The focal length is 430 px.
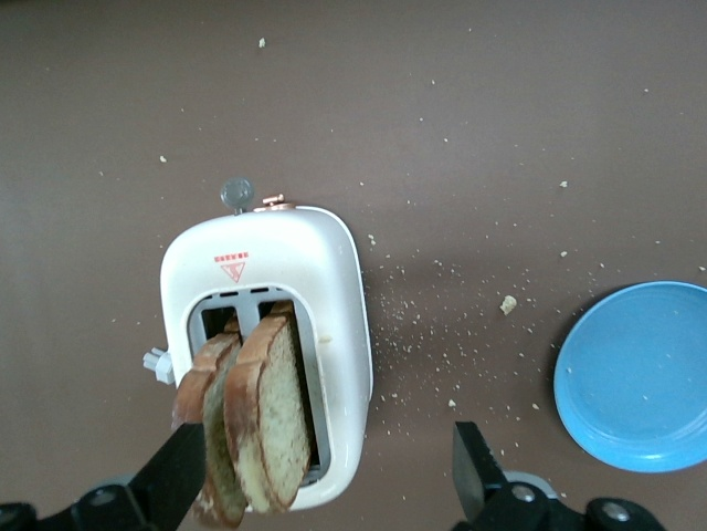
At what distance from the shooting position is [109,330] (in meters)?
0.476

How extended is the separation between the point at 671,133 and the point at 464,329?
0.897 feet

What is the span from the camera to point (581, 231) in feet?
1.398

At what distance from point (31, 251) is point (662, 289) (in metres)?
0.661

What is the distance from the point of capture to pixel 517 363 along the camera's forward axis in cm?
45.0

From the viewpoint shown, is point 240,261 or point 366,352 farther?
point 366,352

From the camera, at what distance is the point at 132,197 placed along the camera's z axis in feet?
1.485

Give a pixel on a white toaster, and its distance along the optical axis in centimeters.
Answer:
(270, 271), 28.8 centimeters

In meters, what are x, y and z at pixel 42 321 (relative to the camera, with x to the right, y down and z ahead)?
(-0.356, 0.058, 0.480)

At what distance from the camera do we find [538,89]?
410mm

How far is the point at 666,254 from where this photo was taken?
16.67 inches

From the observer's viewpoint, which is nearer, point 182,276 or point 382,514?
point 182,276

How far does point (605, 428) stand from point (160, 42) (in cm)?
60.7

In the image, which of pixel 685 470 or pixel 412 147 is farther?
pixel 685 470

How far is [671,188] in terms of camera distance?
41.4cm

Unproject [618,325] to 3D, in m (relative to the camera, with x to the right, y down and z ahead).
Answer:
(0.263, 0.056, 0.428)

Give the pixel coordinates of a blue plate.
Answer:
(634,376)

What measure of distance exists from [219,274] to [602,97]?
38.8cm

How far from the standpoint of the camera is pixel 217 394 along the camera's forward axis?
256 mm
